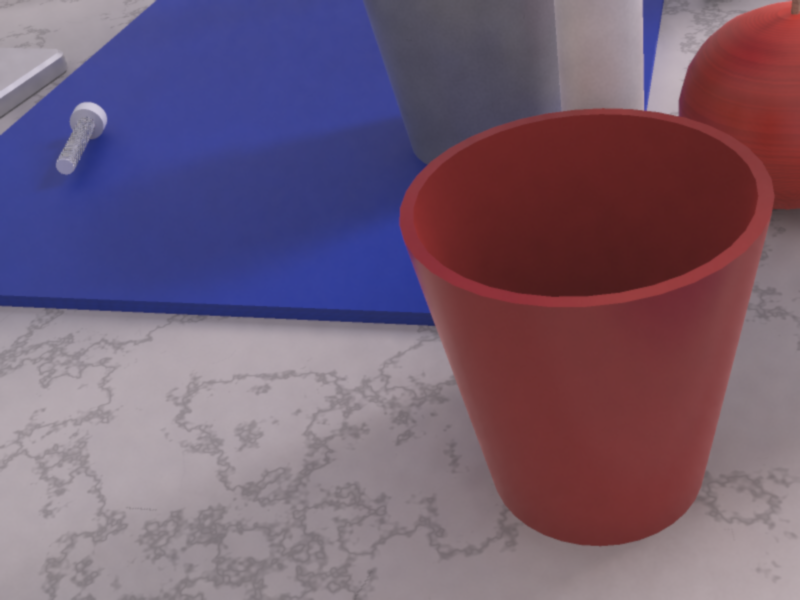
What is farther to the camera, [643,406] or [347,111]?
[347,111]

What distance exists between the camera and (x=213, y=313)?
1.094 feet

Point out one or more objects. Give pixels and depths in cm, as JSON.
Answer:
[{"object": "cup", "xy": [597, 369], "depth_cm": 18.8}]

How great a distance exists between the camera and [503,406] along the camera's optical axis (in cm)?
20.7

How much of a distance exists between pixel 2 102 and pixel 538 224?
35.8 centimetres

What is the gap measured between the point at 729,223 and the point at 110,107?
34.8cm

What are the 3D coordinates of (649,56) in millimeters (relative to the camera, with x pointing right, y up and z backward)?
(109, 106, -427)

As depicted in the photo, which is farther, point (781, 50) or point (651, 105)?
point (651, 105)

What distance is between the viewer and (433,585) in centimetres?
23.2

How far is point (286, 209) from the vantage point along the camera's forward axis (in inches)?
14.68

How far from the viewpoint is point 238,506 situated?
26.3cm

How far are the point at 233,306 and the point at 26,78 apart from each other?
260mm

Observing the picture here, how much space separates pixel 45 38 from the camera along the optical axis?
1.942 ft

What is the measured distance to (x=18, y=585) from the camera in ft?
0.830

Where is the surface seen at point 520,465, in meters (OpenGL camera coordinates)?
(0.027, -0.037, -0.221)

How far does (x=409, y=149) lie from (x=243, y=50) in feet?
0.522

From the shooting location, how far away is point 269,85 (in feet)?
1.537

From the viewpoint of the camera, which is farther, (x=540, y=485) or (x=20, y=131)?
(x=20, y=131)
